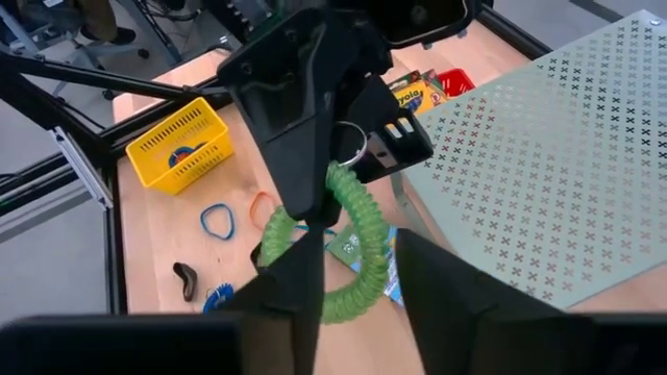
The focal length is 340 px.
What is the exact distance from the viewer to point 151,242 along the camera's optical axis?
51.8 cm

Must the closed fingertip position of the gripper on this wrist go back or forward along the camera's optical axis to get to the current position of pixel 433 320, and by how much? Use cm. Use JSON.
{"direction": "back", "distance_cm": 3.2}

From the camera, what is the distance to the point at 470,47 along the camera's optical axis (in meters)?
0.58

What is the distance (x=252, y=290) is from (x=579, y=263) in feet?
0.91

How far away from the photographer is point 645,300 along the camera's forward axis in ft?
1.13

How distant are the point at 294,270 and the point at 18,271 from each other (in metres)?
2.18

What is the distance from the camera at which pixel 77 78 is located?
0.51 meters

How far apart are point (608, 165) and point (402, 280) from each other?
0.29 m

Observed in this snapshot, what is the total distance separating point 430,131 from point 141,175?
431 mm

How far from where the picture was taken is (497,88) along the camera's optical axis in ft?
1.16

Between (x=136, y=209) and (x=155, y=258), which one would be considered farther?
(x=136, y=209)

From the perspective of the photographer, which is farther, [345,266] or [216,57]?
[216,57]

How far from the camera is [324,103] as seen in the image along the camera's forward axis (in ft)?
0.43

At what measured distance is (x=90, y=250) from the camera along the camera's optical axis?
1579mm

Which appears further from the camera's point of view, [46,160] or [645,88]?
[46,160]

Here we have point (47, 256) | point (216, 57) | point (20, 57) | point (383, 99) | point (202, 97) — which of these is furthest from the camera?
point (47, 256)

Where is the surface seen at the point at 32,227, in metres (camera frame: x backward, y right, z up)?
(-1.743, -1.552, -0.220)

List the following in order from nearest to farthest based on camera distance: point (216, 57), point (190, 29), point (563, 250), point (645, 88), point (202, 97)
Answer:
point (563, 250) → point (645, 88) → point (202, 97) → point (216, 57) → point (190, 29)

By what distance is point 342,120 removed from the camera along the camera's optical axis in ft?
0.49

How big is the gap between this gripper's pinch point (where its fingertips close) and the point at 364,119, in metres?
0.07

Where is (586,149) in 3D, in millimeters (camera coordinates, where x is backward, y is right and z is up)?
(-298, 225, 32)

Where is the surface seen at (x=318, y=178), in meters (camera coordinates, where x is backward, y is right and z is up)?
(-0.121, -0.005, 0.002)

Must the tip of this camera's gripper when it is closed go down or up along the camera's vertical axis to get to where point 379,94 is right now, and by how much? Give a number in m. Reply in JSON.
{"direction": "up", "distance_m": 0.062}

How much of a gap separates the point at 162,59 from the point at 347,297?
2.38 metres

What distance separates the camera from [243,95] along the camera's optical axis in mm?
151

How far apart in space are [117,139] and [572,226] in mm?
717

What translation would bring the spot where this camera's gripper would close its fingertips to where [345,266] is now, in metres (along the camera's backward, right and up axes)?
(-0.320, 0.006, -0.084)
